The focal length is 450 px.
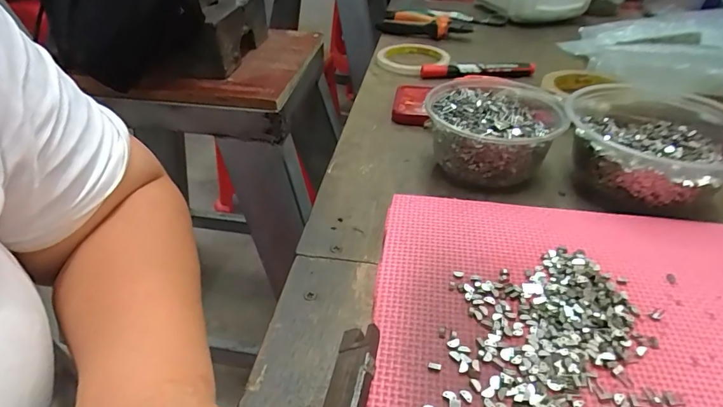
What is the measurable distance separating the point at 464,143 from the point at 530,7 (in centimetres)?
49.2

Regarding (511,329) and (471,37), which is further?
(471,37)

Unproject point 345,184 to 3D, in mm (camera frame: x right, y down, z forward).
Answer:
(-13, -17, 388)

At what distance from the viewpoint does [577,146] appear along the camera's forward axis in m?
0.359

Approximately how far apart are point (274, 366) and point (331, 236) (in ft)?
0.367

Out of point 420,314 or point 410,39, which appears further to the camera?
point 410,39

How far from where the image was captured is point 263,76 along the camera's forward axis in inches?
26.14

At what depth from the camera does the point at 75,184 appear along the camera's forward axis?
240 millimetres

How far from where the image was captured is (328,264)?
1.018 ft

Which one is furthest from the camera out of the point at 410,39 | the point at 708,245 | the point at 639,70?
the point at 410,39

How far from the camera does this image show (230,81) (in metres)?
0.648

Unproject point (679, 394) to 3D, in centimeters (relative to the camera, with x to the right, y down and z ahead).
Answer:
(15.4, 9.3, 21.8)

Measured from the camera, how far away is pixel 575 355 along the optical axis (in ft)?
0.756

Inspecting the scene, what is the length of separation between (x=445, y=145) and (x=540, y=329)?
169 mm

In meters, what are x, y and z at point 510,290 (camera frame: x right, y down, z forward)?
(0.088, 0.051, 0.266)

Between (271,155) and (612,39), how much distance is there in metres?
0.529

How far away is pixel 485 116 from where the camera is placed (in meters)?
0.364

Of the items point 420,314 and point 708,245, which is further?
point 708,245

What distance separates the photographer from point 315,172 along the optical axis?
1.196 m

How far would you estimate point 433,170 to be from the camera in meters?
0.404

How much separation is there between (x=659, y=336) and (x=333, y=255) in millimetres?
198

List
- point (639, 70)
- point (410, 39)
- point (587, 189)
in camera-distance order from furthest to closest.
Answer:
point (410, 39) > point (639, 70) > point (587, 189)

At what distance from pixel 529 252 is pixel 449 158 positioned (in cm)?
10.7
